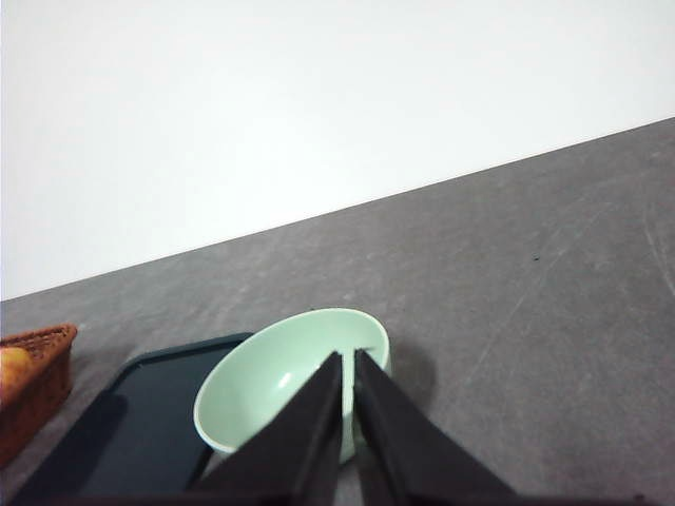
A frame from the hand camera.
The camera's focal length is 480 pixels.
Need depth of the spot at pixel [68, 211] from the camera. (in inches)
32 inches
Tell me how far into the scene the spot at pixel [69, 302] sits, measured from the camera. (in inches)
31 inches
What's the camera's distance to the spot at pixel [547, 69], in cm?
64 centimetres
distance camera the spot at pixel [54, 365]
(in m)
0.47 metres
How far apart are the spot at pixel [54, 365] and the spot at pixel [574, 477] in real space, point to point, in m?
0.46 metres
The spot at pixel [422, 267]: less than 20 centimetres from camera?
No
